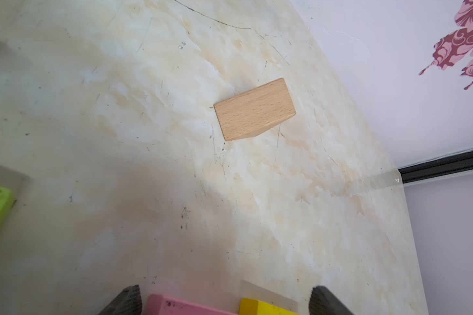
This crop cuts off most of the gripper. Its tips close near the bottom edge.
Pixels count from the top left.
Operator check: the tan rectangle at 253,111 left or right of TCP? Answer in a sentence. It's right for the tan rectangle at 253,111.
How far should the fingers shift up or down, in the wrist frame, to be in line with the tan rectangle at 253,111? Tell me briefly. A correction of 0.056 metres up.
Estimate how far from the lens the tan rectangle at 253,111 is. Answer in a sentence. That's 0.162 metres.
